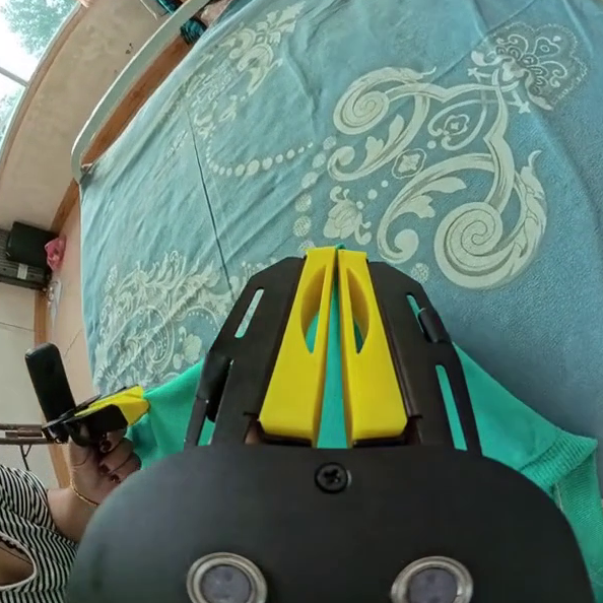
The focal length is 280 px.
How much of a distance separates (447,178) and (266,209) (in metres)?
0.233

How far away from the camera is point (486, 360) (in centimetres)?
21.6

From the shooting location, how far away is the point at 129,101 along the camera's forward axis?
104.08 inches

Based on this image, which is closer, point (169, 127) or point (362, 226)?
point (362, 226)

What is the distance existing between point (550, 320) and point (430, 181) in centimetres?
17.9

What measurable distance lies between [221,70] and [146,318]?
55.3cm

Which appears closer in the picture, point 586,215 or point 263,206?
point 586,215

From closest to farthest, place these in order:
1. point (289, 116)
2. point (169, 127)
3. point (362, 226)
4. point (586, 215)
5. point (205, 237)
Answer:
point (586, 215) < point (362, 226) < point (289, 116) < point (205, 237) < point (169, 127)

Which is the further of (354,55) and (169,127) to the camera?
(169,127)

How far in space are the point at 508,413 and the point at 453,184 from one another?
0.220 metres

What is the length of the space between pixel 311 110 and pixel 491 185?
0.895ft

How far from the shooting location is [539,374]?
18.7cm

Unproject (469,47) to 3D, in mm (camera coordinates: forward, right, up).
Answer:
(216, 205, 312)

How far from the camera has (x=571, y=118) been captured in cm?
16.0

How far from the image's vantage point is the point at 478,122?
220 mm

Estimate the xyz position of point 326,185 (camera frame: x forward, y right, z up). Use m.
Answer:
(0.322, 0.028, 0.140)

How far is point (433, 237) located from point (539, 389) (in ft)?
0.572

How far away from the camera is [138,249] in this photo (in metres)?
0.545

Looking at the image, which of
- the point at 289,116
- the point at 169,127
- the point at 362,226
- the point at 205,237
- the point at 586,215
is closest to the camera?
the point at 586,215

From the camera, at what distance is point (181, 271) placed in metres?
0.453

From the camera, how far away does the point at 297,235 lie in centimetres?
33.7

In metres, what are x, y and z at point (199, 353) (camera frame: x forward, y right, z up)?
(0.412, -0.152, -0.080)

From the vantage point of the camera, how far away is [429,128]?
25.2 centimetres
